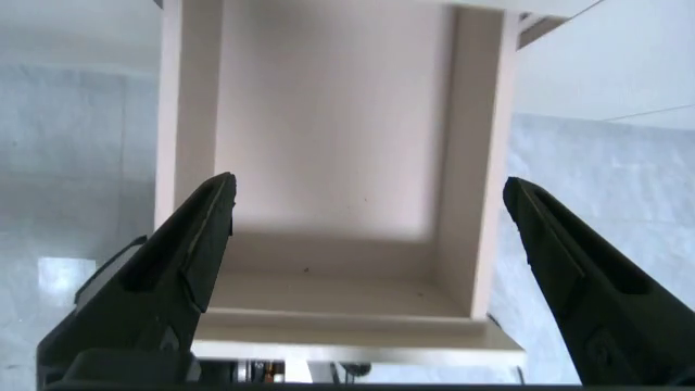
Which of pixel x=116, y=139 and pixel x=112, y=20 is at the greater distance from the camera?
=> pixel x=116, y=139
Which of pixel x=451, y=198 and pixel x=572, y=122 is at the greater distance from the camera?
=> pixel x=572, y=122
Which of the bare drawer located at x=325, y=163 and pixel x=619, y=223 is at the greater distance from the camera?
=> pixel x=619, y=223
